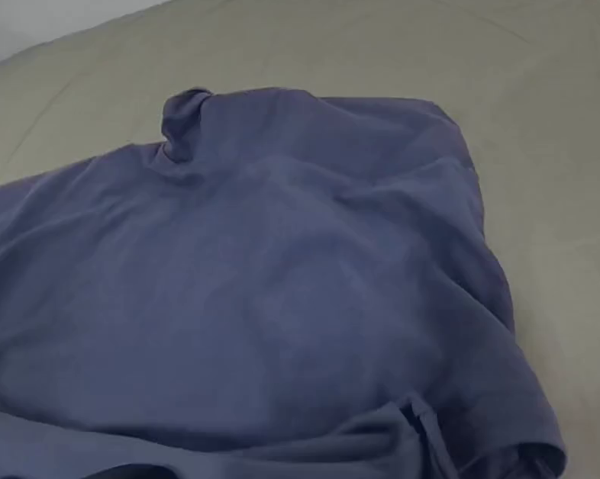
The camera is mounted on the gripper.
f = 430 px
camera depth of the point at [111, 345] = 222 mm
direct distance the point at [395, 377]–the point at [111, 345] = 152 mm
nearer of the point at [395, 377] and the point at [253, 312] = The point at [395, 377]
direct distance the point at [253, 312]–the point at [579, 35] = 388 mm
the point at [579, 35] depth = 329 mm
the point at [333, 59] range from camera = 382 mm
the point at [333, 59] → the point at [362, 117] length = 163 mm
